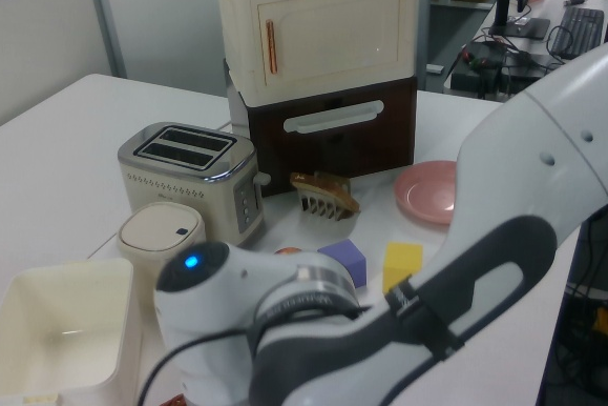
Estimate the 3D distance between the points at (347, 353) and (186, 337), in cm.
14.6
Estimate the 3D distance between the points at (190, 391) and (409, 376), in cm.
20.9
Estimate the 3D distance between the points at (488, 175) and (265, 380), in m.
0.224
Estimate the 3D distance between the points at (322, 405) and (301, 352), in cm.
3.8
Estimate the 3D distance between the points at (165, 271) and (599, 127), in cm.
35.9
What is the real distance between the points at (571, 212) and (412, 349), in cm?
15.4
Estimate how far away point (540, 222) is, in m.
0.453
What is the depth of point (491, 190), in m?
0.466
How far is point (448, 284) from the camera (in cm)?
44.8
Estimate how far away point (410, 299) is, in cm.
45.4
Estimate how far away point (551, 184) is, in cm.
46.1
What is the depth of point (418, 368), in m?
0.465
